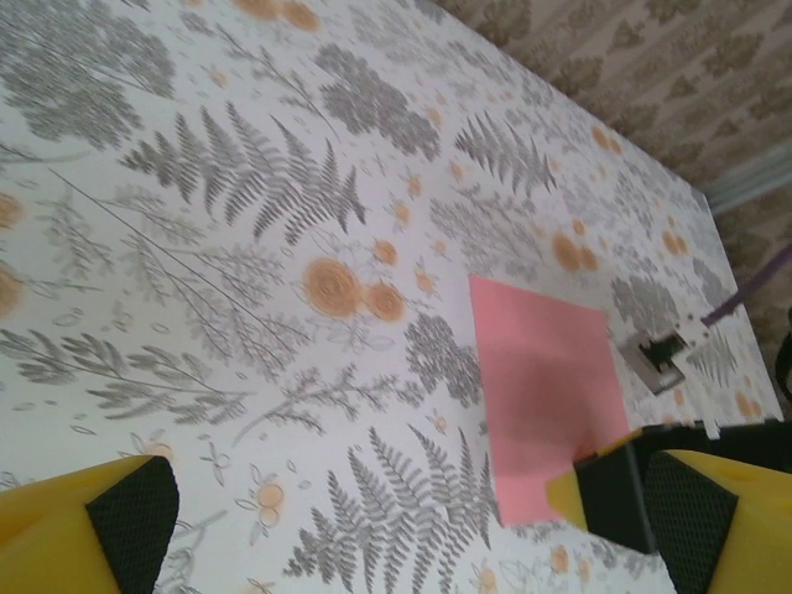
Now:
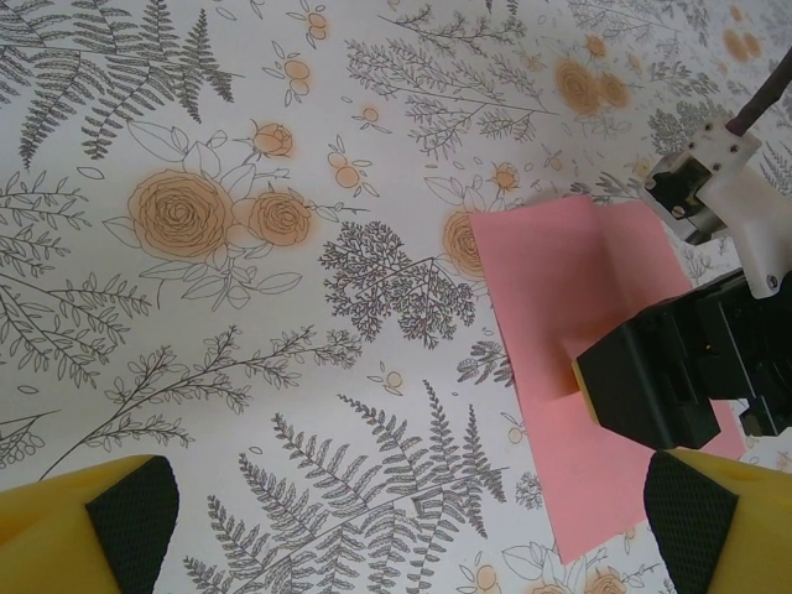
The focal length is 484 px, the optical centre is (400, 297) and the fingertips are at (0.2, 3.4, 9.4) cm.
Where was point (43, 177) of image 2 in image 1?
[263, 250]
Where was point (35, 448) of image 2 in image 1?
[242, 413]
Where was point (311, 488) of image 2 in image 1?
[387, 482]
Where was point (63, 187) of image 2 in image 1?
[273, 258]
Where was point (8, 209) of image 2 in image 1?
[245, 265]
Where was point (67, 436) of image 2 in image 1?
[258, 410]
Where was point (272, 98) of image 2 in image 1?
[387, 226]
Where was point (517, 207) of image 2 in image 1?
[523, 325]
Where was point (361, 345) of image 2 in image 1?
[424, 395]
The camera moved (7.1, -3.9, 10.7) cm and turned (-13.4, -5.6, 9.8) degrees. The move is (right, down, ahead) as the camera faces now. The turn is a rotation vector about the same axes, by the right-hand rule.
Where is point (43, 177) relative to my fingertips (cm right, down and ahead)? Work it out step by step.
Same point in image 1: (263, 250)
Lens distortion: small
Without the rotation = (263, 250) rotated by (13.4, 5.6, -9.8) degrees = (292, 155)
Shift in x = 292 - 43 = 249 px
Pixels from centre = 292 - 400 = -108 px
Depth = (focal length × move right - pixels from centre × move ahead) / shift = (484 × 7.1 - (-108) × 10.7) / 249 = (3436.4 - (-1155.6)) / 249 = 4592 / 249 = 18.4 cm
Right of the camera ≈ -13.7 cm
Down from the camera ≈ -4.7 cm
From the fingertips = (right, down, depth) - fingertips = (-13.7, -4.7, 18.4) - (0.2, 3.4, 9.4) = (-13.9, -8.1, 9.0) cm
Would closing now pinch that exact spot? no
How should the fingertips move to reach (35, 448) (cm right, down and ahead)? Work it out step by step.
Same point in image 1: (242, 413)
Lens distortion: small
Without the rotation = (242, 413) rotated by (13.4, 5.6, -9.8) degrees = (308, 316)
Shift in x = 308 - 35 = 273 px
Pixels from centre = 308 - 400 = -92 px
Depth = (focal length × move right - pixels from centre × move ahead) / shift = (484 × 7.1 - (-92) × 10.7) / 273 = (3436.4 - (-984.4)) / 273 = 4420.8 / 273 = 16.2 cm
Right of the camera ≈ -12.4 cm
Down from the camera ≈ 5.1 cm
From the fingertips = (right, down, depth) - fingertips = (-12.4, 5.1, 16.2) - (0.2, 3.4, 9.4) = (-12.6, 1.7, 6.8) cm
Would closing now pinch that exact spot? no
